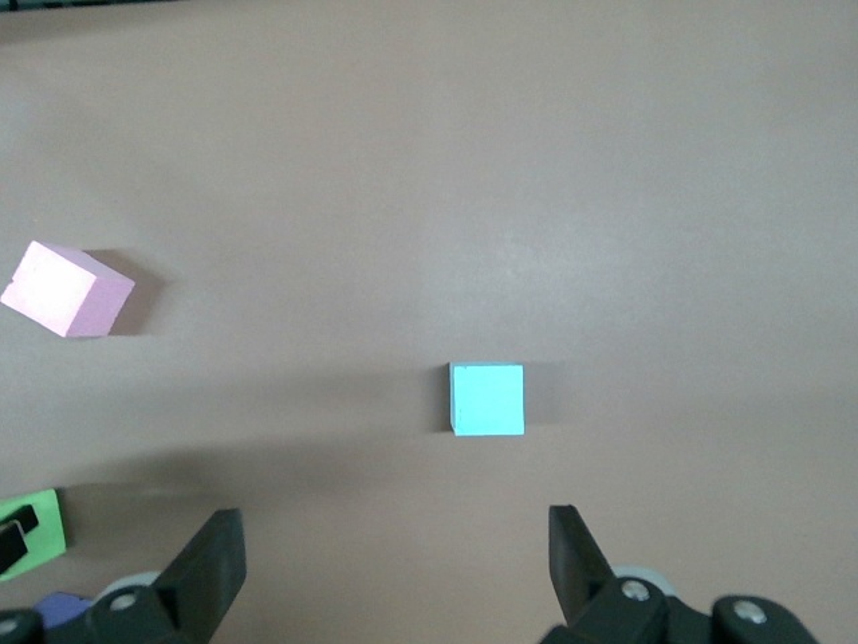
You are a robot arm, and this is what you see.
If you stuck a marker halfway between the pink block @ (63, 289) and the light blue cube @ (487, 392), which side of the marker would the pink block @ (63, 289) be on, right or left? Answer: Left
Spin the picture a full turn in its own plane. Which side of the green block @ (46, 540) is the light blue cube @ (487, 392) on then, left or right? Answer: Right
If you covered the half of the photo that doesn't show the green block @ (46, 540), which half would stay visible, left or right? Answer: Left
